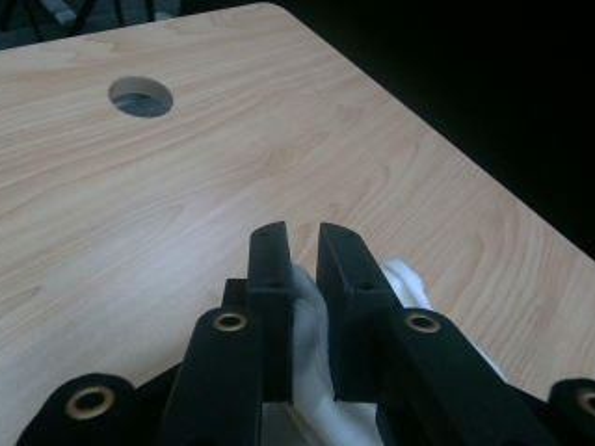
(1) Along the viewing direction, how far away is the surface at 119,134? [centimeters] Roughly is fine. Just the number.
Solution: 28
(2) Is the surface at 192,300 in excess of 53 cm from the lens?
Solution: no
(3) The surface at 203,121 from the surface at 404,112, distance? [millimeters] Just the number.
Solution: 226
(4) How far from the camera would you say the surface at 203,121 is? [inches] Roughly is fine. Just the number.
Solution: 13
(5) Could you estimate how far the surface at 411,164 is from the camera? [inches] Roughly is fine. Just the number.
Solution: 15
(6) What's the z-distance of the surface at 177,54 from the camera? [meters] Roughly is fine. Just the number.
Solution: 0.36
